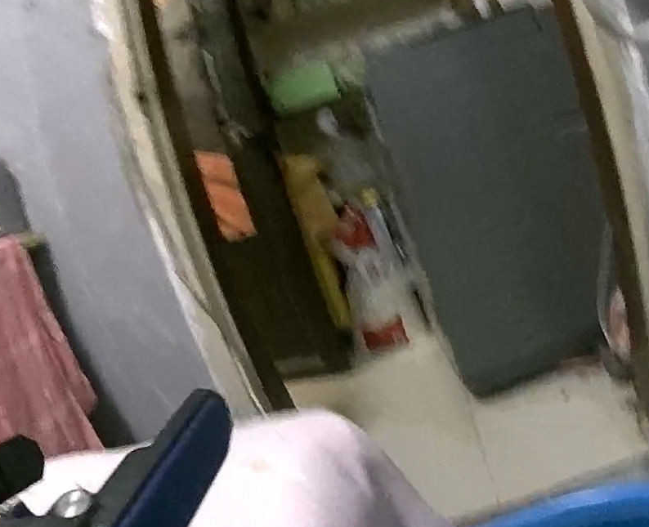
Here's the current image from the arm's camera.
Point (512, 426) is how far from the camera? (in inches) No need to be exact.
That's 41 inches.
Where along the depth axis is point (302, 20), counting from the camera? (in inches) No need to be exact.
About 72 inches.
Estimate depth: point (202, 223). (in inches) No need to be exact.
32 inches or so.
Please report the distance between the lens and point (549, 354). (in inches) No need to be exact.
About 44 inches from the camera.
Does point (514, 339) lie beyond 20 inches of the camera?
Yes.
